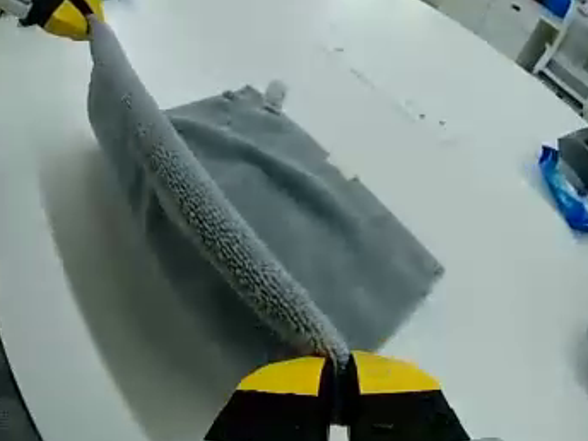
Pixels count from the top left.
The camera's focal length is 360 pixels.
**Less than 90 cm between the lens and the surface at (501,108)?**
Yep.

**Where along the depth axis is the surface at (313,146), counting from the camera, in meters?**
0.42 m.

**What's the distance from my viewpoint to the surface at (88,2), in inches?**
9 in.

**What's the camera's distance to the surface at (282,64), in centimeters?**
52 cm.

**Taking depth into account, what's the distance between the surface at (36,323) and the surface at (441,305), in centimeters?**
36 cm.

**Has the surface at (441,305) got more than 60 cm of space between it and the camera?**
Nope.

